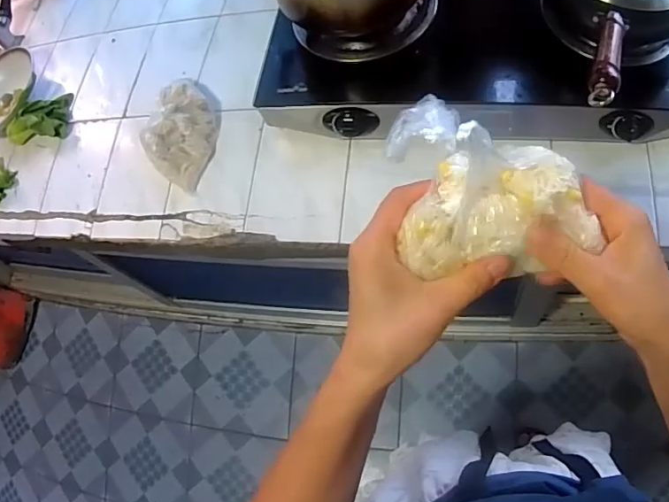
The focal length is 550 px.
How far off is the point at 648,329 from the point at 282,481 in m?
0.27

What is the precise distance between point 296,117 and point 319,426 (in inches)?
22.40

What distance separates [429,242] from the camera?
12.60 inches

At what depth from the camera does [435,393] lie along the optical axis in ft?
4.59

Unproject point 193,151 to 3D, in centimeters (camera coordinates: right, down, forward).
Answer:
(-23.2, -15.4, 85.5)

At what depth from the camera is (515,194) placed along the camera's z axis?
30.7cm

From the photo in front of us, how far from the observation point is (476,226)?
0.32m

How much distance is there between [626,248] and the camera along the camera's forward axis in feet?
0.96

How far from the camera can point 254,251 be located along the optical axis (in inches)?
32.65

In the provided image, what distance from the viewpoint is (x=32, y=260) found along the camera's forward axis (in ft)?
5.16

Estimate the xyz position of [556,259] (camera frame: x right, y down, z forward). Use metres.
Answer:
(0.129, 0.006, 0.302)

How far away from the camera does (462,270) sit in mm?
326

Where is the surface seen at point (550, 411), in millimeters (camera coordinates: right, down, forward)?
(558, 440, 1331)

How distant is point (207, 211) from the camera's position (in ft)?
2.81
